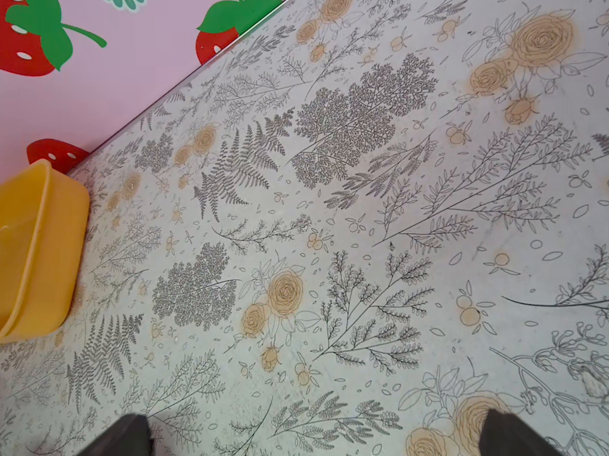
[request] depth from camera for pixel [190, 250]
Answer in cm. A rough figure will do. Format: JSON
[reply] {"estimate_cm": 41}
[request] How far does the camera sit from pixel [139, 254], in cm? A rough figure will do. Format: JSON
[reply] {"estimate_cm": 46}
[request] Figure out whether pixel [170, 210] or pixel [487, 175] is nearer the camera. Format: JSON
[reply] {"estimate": "pixel [487, 175]"}
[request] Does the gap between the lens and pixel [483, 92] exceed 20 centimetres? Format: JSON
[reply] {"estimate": true}
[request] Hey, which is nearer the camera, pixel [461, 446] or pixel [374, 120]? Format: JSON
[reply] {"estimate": "pixel [461, 446]"}
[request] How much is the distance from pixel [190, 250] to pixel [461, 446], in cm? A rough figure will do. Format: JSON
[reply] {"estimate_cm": 32}
